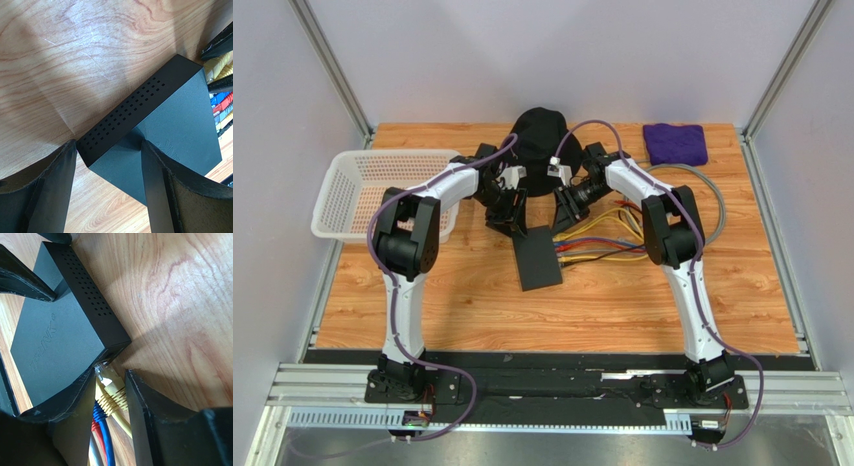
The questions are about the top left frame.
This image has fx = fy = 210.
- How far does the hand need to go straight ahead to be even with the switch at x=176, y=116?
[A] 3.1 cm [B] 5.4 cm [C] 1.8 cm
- C
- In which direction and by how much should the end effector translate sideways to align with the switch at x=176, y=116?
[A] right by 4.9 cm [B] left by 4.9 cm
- A
